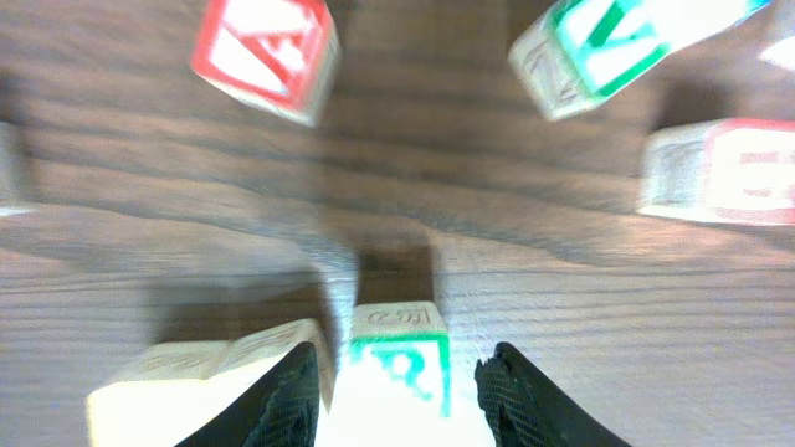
Suppose a bug flipped the camera feed horizontally. Would the cube near (598, 41) then show up to the left or right of the wooden block near (15, 188)? left
Sliding the wooden block near (15, 188) away from the cube near (598, 41)? Push it left or right, as the camera sees it? left
Treating the image as a 2D array with row 0 at the bottom, is the cube near (598, 41) in a lower-numbered row than the wooden block near (15, 188)? no
